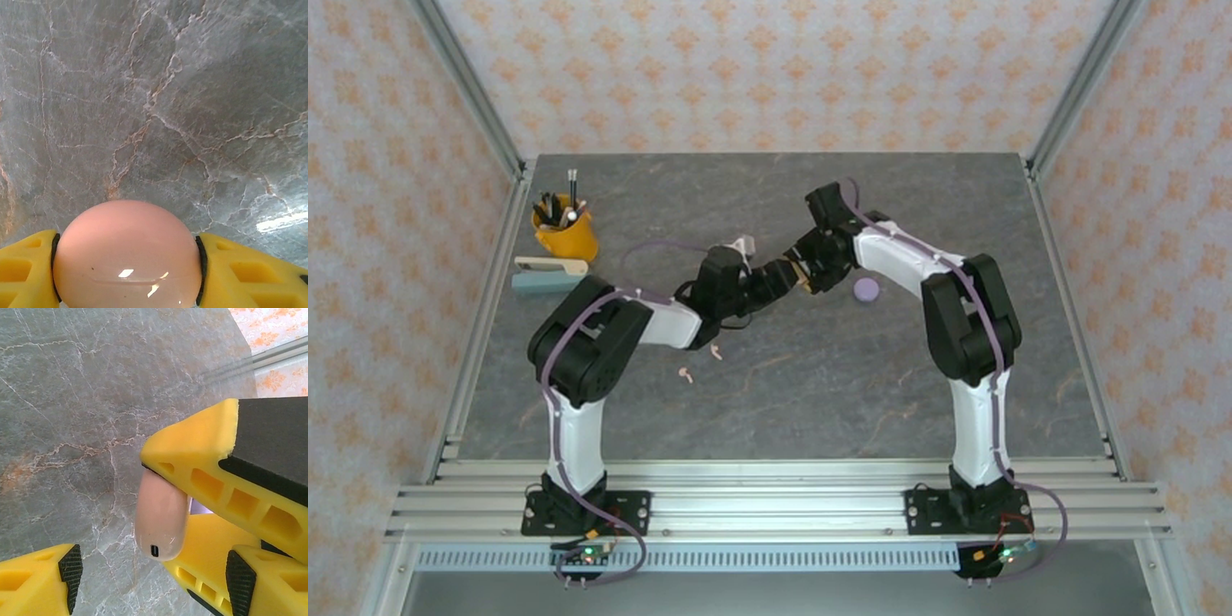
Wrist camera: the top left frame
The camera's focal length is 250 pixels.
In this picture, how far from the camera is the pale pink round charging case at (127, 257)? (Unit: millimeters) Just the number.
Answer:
74
